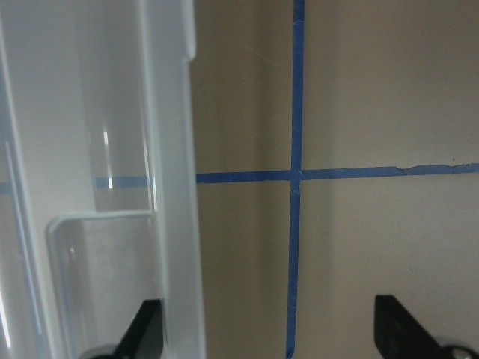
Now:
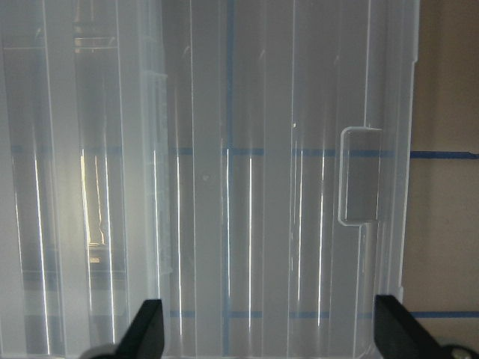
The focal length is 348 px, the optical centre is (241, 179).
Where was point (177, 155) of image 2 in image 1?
out of view
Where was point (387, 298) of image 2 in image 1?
on the gripper
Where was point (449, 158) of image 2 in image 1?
[367, 176]
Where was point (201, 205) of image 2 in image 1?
out of view
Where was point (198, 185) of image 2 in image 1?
out of view
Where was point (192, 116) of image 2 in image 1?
out of view
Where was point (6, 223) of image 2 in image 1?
out of view
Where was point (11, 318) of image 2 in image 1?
out of view
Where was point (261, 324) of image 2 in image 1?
out of view
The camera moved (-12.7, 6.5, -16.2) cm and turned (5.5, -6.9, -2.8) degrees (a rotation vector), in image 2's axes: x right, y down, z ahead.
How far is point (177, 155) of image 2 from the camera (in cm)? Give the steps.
Same point in image 1: out of view, so can't triangulate
Depth by eye ≈ 47.5 cm
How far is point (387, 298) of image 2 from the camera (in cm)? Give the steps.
Same point in image 1: it moves with the camera, so can't triangulate
Depth by eye ≈ 13.9 cm
